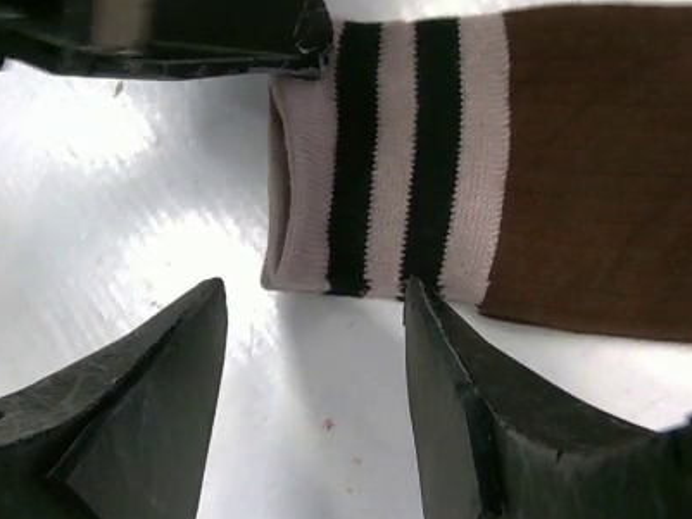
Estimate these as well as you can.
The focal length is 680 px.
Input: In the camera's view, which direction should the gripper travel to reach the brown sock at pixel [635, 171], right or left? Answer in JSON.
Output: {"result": "right"}
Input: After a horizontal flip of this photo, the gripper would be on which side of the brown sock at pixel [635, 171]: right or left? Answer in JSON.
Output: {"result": "right"}
